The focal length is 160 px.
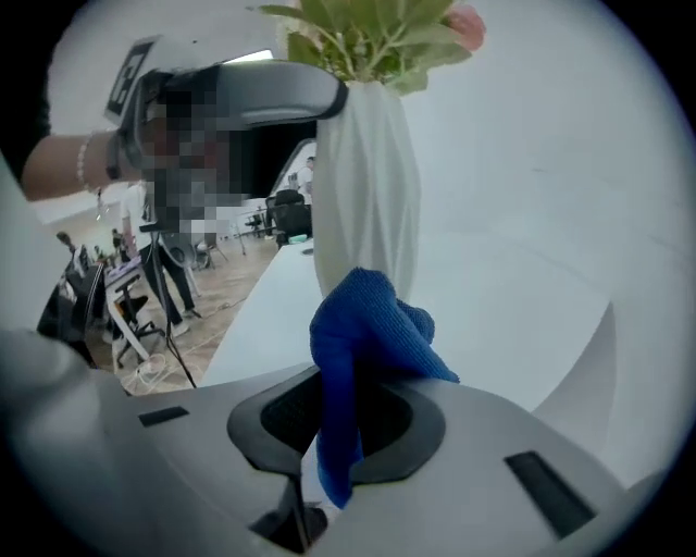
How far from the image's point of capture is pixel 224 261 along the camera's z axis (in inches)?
122.53

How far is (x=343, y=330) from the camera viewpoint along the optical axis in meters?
0.09

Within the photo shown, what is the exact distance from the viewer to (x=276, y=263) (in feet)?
1.43

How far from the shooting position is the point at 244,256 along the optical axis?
3.32 metres

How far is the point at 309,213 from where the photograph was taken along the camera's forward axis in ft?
7.24

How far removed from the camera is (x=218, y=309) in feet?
5.35

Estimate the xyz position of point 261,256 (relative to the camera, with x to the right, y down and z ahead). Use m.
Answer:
(-1.741, -0.476, 3.188)

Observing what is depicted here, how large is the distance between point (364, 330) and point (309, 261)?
1.223ft

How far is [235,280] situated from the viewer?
7.514 ft

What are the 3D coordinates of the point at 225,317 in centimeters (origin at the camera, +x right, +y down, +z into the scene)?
(-128.0, 40.7, 151.2)

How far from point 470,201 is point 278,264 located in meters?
1.01

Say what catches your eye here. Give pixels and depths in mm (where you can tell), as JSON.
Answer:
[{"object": "ridged white vase", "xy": [370, 184]}, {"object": "blue cloth", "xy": [364, 325], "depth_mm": 82}]

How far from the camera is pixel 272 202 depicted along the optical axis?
6.081 feet
